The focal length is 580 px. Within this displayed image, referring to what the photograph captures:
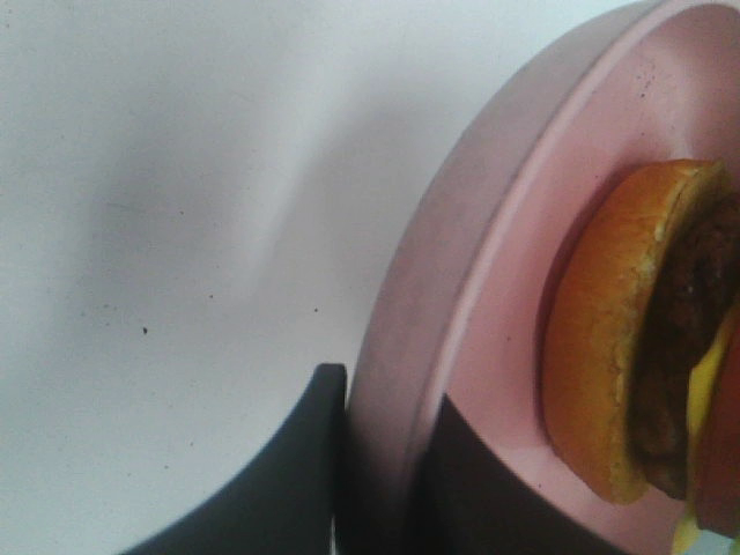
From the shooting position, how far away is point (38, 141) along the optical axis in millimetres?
161

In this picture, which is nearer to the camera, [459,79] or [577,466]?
[577,466]

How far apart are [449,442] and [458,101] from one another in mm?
202

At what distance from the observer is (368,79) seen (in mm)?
229

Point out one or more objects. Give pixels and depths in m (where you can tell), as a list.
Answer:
- round pink plate [486, 289]
- round burger [631, 347]: 0.130 m

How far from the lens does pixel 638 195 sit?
14.2cm

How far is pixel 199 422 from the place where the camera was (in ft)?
0.645

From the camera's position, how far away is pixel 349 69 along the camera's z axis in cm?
22.3

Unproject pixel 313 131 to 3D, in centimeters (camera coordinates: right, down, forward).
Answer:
(-2.1, -4.7, 21.6)

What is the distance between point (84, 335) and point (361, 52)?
141mm

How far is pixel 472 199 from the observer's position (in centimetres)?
8.4

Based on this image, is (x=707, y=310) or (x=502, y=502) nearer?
(x=502, y=502)

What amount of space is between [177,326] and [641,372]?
0.448 ft

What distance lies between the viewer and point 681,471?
12.7 centimetres

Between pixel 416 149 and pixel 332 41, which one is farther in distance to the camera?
pixel 416 149

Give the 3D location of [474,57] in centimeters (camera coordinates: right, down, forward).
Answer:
(4.7, -9.2, 26.6)

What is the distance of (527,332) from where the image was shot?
14.3cm
